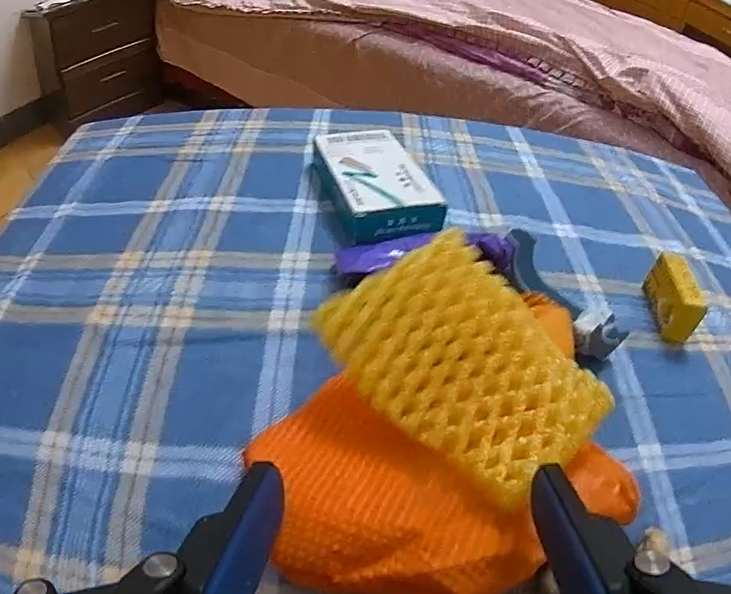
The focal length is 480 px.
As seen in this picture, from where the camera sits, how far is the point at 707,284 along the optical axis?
24.9 cm

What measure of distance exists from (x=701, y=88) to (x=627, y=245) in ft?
2.427

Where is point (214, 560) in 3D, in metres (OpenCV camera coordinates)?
(-0.029, 0.047, 0.074)

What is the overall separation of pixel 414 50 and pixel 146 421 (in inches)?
37.60

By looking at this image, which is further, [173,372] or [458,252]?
[173,372]

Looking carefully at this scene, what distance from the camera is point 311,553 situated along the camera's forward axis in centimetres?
11.1

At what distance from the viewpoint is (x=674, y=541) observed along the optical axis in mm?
135

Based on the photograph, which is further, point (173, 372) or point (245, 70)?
point (245, 70)

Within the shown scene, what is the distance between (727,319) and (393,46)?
0.912m

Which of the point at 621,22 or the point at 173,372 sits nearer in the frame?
the point at 173,372

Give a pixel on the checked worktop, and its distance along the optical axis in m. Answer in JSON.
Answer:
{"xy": [108, 332], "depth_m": 0.188}

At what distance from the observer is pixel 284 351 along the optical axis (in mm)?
189

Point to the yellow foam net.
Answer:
(466, 371)

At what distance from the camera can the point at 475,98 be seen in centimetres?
85.8

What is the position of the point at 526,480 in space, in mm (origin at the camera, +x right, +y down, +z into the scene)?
(42, 48, 115)

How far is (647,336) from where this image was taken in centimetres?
21.1

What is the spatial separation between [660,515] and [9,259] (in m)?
0.342

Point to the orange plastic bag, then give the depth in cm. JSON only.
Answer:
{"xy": [396, 511], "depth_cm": 11.3}

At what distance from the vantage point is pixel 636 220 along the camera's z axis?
289mm

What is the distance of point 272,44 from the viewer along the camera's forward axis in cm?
112.9
